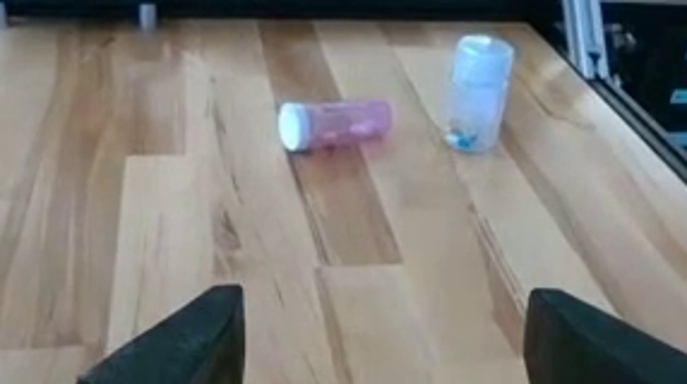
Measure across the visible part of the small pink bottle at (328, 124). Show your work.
True size ~ 6.6 cm
Edges: (279, 128), (389, 121)
Size in pixels = sqrt((389 - 279)**2 + (128 - 121)**2) = 110 px
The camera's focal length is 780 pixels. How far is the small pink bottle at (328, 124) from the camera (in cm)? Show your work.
Depth = focal length * true size / size in pixels = 780 * 6.6 / 110 = 46.8 cm
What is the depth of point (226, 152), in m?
0.435
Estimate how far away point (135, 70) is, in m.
0.515
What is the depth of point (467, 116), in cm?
45.3
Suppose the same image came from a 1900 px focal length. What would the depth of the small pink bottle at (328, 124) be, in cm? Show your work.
Depth = focal length * true size / size in pixels = 1900 * 6.6 / 110 = 114.0 cm
